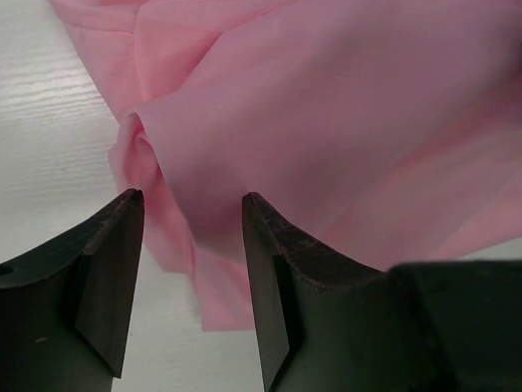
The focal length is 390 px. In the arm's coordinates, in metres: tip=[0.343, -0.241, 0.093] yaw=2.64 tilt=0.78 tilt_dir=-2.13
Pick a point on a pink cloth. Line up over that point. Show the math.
Pink cloth: pixel (322, 60)
Going straight down, the gripper lands at: (192, 188)
Gap right in the picture ≈ 0.061 m
Gap up in the picture ≈ 0.056 m
Picture right, in the arm's axes = (cos(yaw), sin(yaw)) = (cos(2.64), sin(2.64)) = (-0.877, 0.481)
Picture up, in the arm's axes = (-sin(yaw), cos(yaw)) = (-0.481, -0.877)
Move = gap right * picture right + gap up * picture up = 0.061 * (-0.877, 0.481) + 0.056 * (-0.481, -0.877) = (-0.080, -0.020) m
New position = tip + move = (0.343, -0.241) + (-0.080, -0.020) = (0.263, -0.261) m
Distance to move = sqrt((-0.080)^2 + (-0.020)^2) = 0.082 m
Lined up before the move (within 0.02 m)? 0.082 >= 0.02, so no
